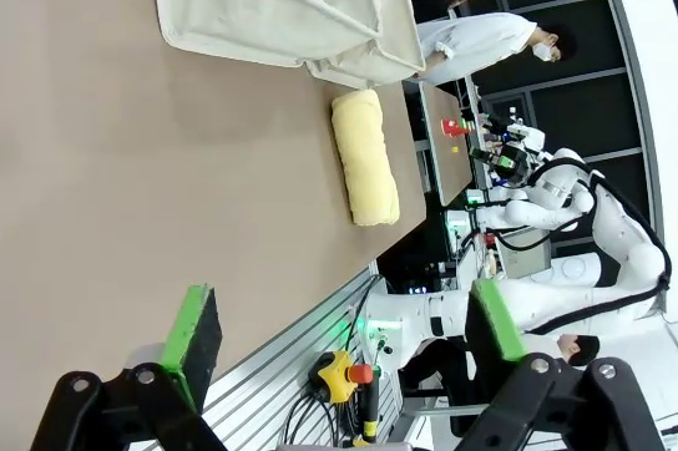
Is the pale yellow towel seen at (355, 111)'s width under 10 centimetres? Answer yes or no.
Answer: yes
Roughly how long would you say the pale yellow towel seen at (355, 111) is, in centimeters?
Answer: 20.4 centimetres
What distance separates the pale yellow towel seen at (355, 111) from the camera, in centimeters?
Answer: 68.4 centimetres
